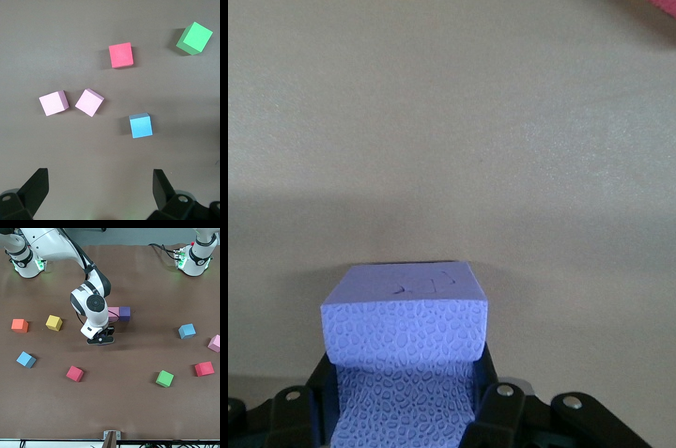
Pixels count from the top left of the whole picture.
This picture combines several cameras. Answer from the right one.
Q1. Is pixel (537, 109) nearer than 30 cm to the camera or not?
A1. Yes.

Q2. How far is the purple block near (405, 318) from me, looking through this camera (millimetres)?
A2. 134 mm.

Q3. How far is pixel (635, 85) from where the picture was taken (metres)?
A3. 0.19 m.

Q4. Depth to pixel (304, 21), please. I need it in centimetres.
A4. 18 cm.

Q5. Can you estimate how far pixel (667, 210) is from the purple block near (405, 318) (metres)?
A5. 0.16 m.

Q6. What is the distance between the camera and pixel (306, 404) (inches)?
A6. 4 in.

